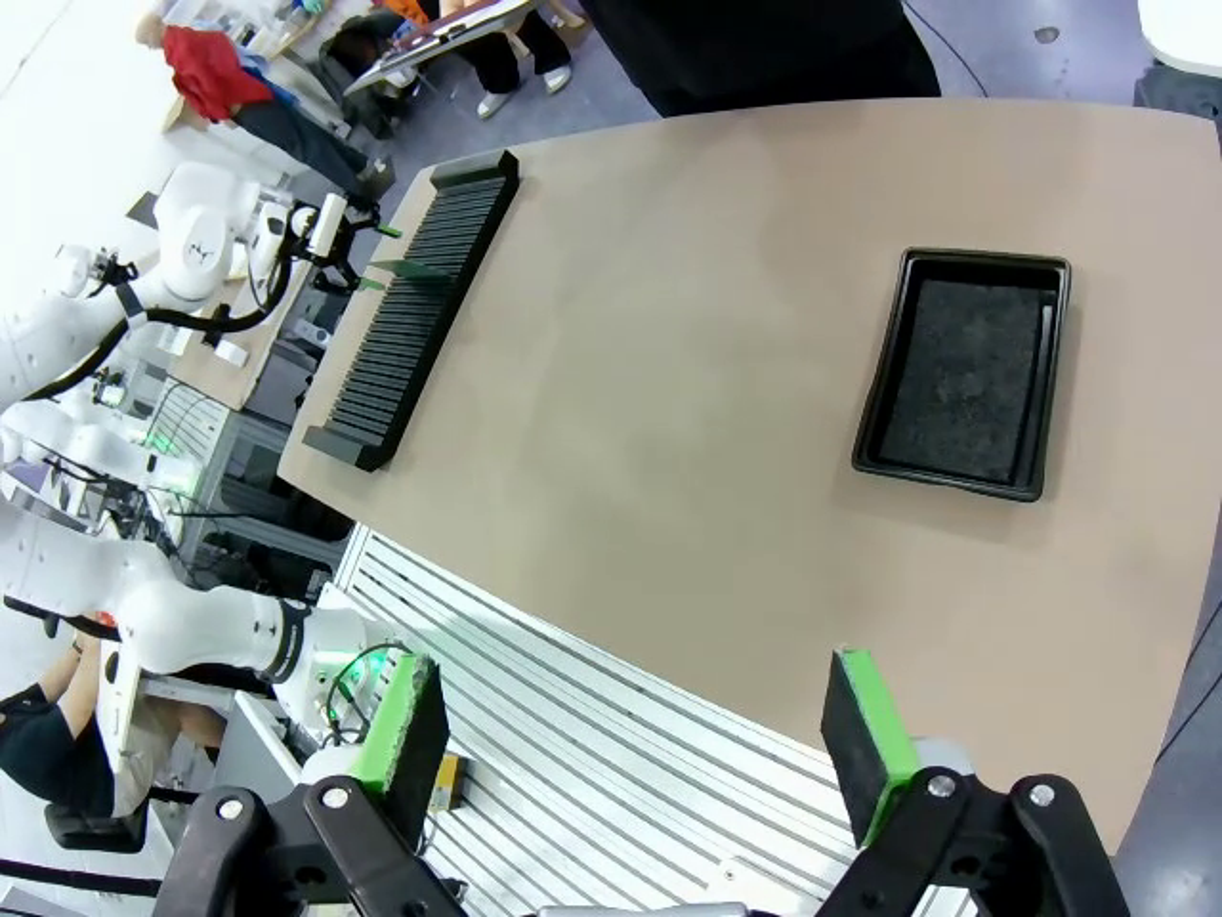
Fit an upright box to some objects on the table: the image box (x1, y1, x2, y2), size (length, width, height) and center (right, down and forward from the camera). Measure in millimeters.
black plastic tray: [853, 248, 1071, 502]; [190, 136, 30]; [267, -66, 456] mm

